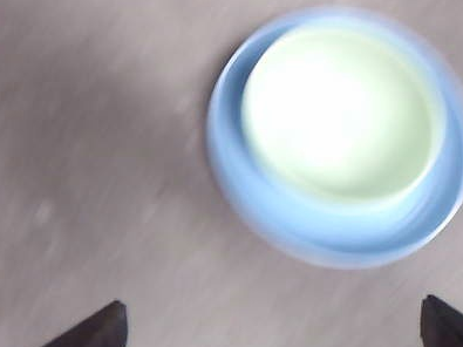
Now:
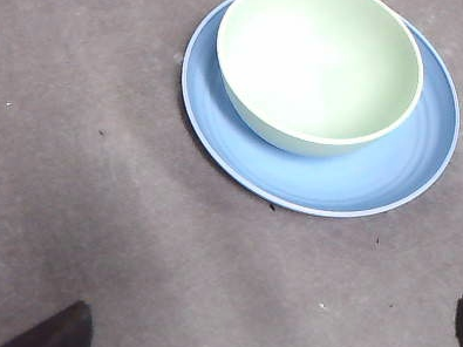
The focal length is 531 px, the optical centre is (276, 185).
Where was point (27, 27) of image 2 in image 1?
out of view
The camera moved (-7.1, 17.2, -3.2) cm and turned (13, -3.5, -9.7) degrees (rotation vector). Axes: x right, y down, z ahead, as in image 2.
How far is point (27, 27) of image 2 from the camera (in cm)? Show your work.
Match in image 1: out of view, so can't triangulate
Depth ≈ 38.3 cm
